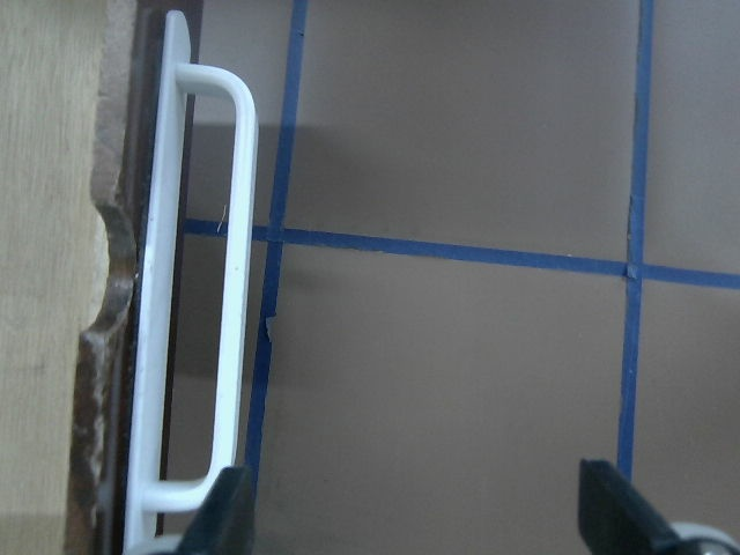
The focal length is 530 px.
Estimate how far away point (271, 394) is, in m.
0.347
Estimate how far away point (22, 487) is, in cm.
22.4
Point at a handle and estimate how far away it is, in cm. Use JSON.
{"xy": [150, 496], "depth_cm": 19.3}
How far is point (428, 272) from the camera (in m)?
0.355
